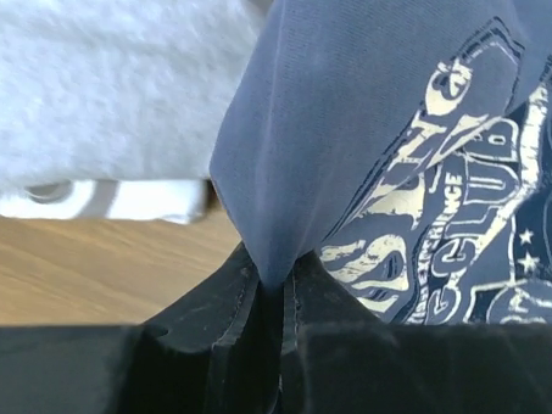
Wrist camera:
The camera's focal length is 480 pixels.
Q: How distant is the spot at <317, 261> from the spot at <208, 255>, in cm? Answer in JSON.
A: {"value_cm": 16}
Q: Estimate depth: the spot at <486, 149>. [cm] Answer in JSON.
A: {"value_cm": 19}
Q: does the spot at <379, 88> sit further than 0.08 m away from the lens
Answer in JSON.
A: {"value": true}
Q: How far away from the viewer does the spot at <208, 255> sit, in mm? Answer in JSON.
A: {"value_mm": 262}
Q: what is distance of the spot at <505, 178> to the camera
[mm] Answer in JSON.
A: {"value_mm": 196}
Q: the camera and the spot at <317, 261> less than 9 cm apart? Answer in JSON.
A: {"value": false}
